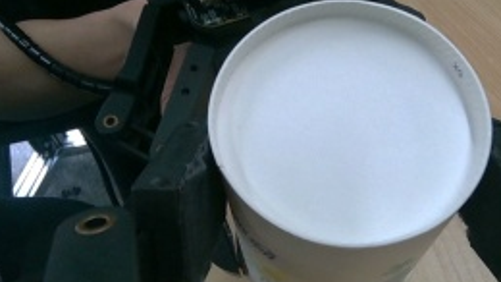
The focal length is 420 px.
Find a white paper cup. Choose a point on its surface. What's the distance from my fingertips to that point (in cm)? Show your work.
Where the fingertips would meet: at (334, 141), depth: about 11.2 cm
White paper cup: at (351, 126), depth: about 7.8 cm
Forward = object depth - fingertip depth = 7.8 - 11.2 = -3.4 cm
Right of the fingertips: about 0.0 cm
Down from the fingertips: about -0.5 cm
Straight-line distance = sqrt(forward^2 + right^2 + down^2) = sqrt((-3.4)^2 + 0.0^2 + (-0.5)^2) = 3.4 cm
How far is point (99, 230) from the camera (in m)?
0.064
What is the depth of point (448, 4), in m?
0.410
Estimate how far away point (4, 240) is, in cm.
30.2
